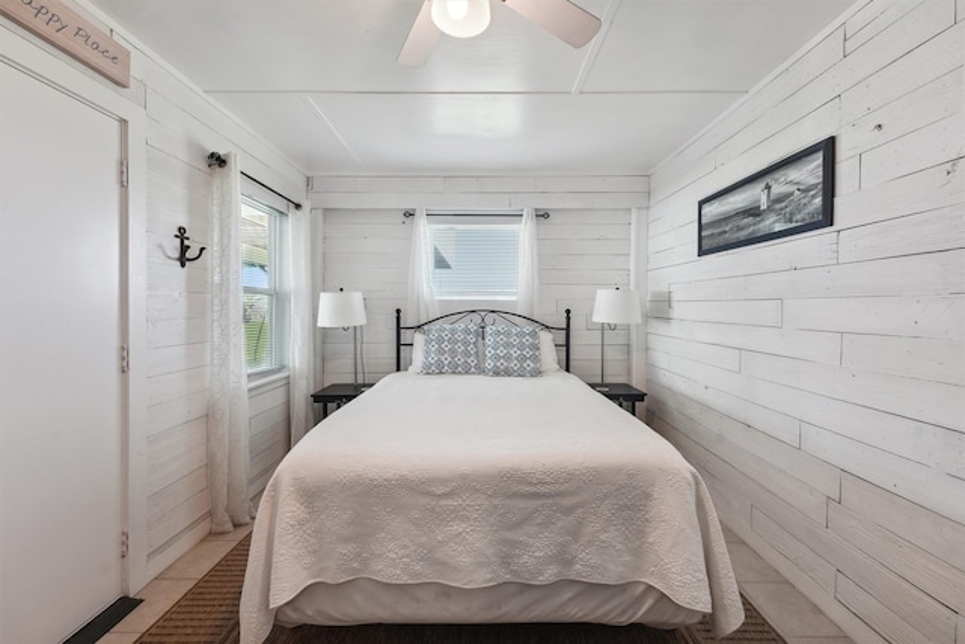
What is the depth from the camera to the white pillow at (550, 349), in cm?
344.5
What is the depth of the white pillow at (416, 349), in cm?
343.0
